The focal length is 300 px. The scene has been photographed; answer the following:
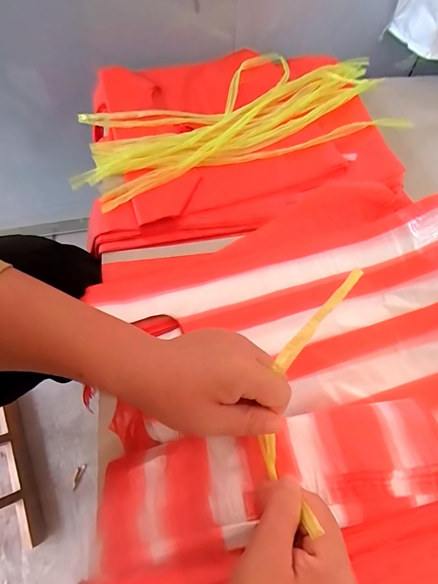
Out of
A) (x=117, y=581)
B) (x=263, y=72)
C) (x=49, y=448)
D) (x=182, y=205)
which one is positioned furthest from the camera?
(x=49, y=448)

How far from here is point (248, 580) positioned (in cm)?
18.6

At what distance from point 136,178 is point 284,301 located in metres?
0.29

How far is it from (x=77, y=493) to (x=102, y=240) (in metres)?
0.59

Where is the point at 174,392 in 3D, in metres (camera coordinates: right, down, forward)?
(-0.032, 0.071, 0.216)

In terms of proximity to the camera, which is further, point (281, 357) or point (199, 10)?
point (199, 10)

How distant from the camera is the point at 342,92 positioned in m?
0.52

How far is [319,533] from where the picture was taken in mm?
194

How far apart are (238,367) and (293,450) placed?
0.11 metres

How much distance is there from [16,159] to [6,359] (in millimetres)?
831

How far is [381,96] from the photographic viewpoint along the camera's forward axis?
567 mm

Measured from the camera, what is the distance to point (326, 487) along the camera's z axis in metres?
0.25

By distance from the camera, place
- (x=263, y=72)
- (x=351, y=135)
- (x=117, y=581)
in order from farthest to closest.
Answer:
(x=263, y=72) → (x=351, y=135) → (x=117, y=581)

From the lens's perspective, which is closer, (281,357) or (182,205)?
(281,357)

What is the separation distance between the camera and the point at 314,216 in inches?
17.49

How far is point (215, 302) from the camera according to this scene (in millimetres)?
356

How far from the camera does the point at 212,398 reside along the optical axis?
21.9 cm

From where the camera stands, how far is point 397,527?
25.9 cm

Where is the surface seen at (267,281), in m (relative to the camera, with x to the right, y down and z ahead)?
(0.059, -0.012, 0.368)

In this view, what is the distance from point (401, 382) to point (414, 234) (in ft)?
0.61

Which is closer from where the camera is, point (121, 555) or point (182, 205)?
point (121, 555)

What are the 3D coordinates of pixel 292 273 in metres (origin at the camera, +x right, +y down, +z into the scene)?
(0.090, -0.022, 0.372)

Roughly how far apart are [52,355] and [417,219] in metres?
0.43
